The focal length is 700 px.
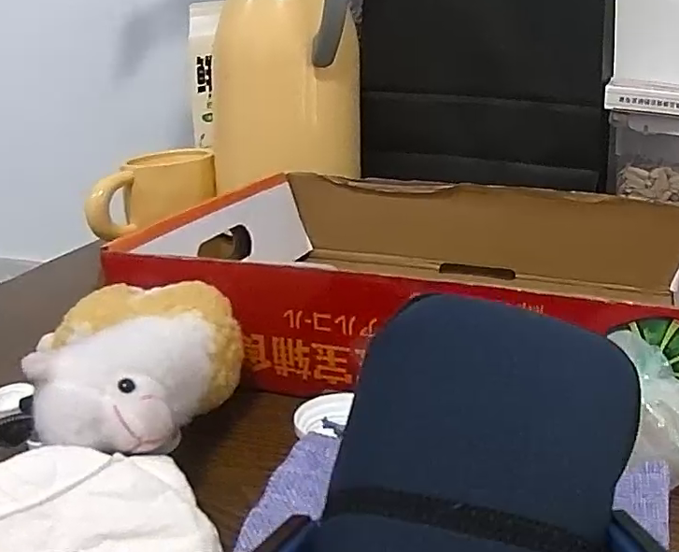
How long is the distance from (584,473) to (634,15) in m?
0.683

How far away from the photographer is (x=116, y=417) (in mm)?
242

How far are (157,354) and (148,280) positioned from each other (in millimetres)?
99

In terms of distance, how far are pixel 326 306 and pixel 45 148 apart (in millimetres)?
966

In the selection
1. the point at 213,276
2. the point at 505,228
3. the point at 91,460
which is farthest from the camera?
the point at 505,228

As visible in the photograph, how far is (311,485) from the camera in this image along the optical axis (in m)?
0.241

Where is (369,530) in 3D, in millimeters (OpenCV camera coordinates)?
(5, 45, 118)

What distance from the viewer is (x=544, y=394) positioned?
0.441 feet

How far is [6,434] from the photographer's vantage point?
0.299 m

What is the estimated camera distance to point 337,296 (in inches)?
12.48

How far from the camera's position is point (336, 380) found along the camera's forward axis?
335 millimetres

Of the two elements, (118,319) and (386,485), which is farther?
(118,319)

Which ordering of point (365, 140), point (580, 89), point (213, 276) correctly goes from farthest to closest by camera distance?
point (365, 140) → point (580, 89) → point (213, 276)

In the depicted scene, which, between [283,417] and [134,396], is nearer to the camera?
[134,396]

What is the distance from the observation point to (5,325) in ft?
1.571

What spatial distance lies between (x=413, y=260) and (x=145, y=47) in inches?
25.01

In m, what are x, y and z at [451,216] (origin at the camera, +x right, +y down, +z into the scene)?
(0.084, -0.046, 0.522)

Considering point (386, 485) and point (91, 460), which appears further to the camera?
point (91, 460)

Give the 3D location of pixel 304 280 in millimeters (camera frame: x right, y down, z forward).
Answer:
(-16, 2, 321)

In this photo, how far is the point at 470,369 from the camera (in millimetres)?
139

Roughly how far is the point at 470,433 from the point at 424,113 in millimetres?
598

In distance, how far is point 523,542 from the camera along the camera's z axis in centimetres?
11.3

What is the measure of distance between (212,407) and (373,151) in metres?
0.467
